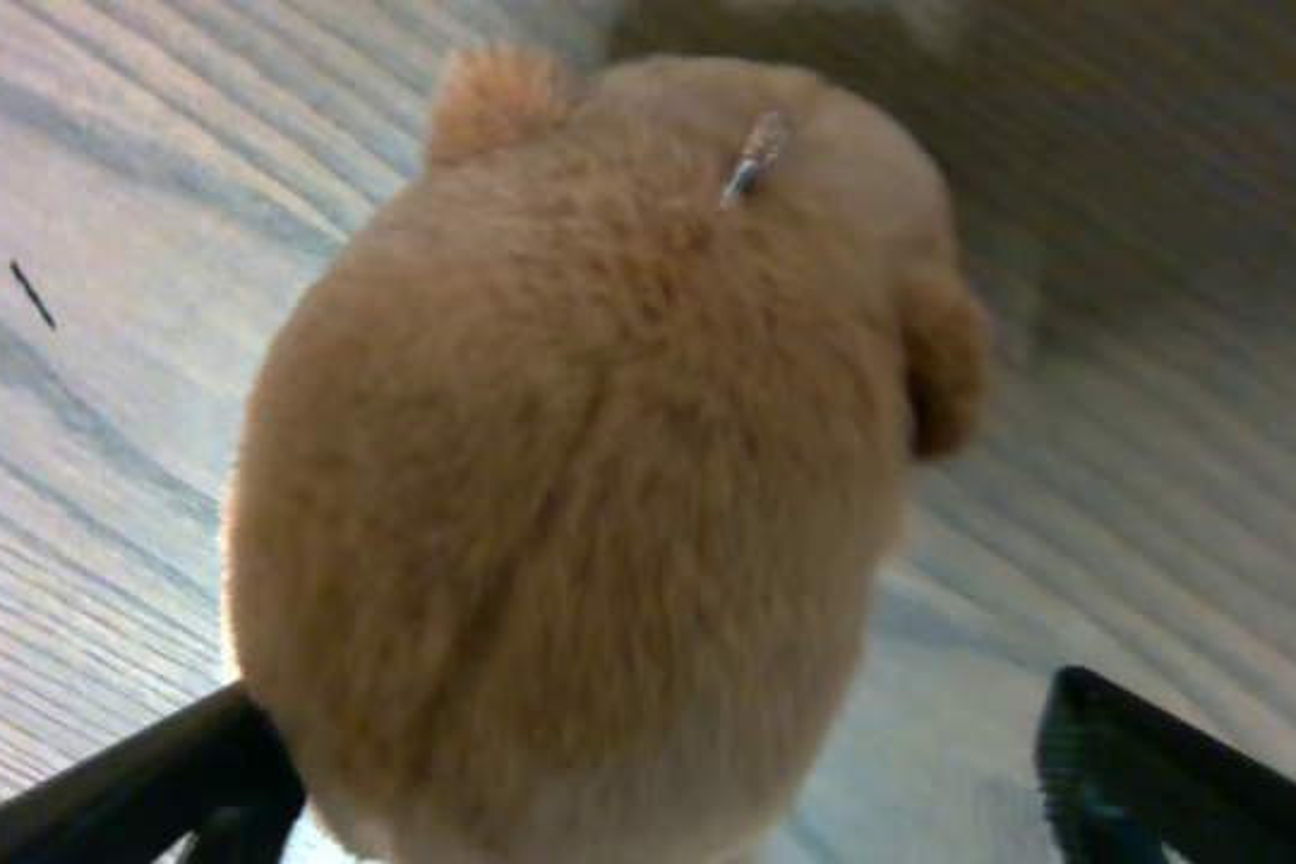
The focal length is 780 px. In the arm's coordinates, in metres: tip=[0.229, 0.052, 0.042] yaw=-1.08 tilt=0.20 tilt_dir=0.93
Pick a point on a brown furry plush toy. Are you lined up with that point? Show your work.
Brown furry plush toy: at (618, 375)
Going straight down, the gripper lands at: (661, 709)
Gap right in the image ≈ -0.003 m
Gap up in the image ≈ 0.043 m
Image right, in the arm's axes = (cos(yaw), sin(yaw)) = (cos(-1.08), sin(-1.08)) = (0.471, -0.882)
Image up, in the arm's axes = (-sin(yaw), cos(yaw)) = (0.882, 0.471)
Move = gap right · image right + gap up · image up = -0.003 · (0.471, -0.882) + 0.043 · (0.882, 0.471) = (0.037, 0.023) m
Goal = tip + move = (0.229, 0.052) + (0.037, 0.023) = (0.266, 0.075) m
Distance to move = √(0.037² + 0.023²) = 0.044 m
Lined up (within 0.02 m)? 0.044 ≥ 0.02, so no
